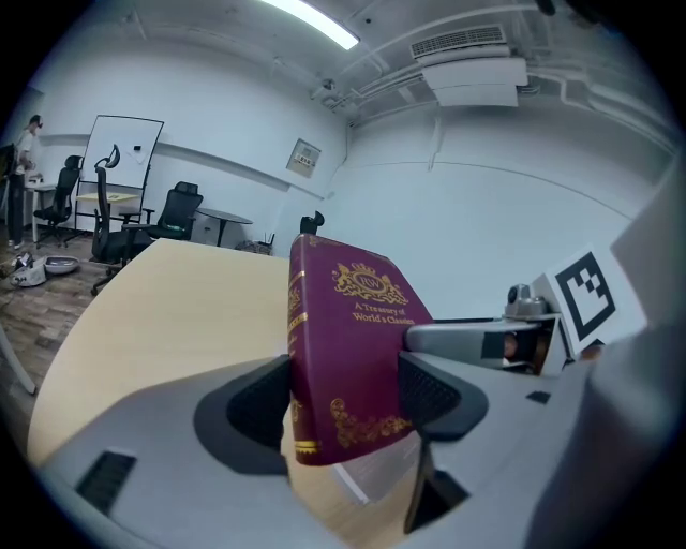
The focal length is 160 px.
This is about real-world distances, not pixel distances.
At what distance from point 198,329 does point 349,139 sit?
3483mm

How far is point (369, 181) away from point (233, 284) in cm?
228.2

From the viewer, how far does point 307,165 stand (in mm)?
2336

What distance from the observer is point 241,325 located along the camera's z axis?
0.966 feet

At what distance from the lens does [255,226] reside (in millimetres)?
2388

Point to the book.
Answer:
[354,343]

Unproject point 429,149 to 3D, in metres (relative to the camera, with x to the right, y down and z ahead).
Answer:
(0.999, -1.476, 1.464)

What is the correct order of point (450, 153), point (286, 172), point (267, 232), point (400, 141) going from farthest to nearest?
point (267, 232), point (286, 172), point (400, 141), point (450, 153)

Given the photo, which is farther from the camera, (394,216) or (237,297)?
(394,216)

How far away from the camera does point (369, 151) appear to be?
2.141m

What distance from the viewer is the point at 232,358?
216 mm

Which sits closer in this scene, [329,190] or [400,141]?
[400,141]

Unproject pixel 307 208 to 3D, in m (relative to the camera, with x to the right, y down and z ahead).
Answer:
(-0.647, -1.199, 2.704)

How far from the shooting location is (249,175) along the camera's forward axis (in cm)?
199.1

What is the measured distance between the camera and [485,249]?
3.619ft

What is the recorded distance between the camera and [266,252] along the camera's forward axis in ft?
8.131

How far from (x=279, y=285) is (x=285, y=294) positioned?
0.182ft

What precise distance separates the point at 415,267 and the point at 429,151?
138.5cm
